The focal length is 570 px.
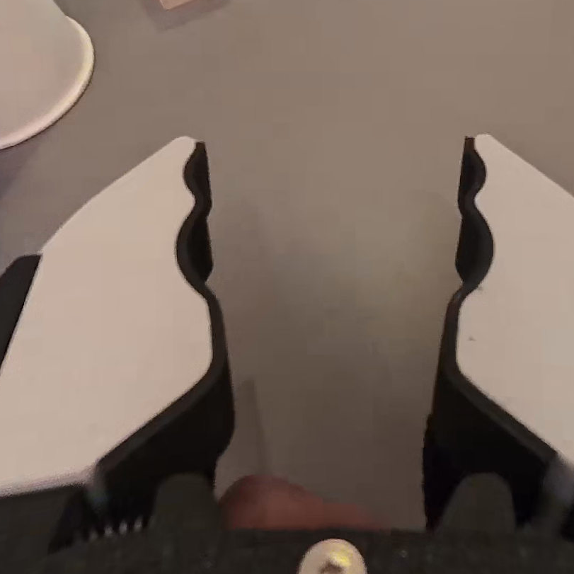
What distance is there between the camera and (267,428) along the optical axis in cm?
19.1

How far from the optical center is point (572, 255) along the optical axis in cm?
8.7

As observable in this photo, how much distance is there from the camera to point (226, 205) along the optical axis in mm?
224

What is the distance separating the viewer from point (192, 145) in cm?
11.9

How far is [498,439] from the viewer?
6.9cm

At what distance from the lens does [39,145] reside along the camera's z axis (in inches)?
9.89
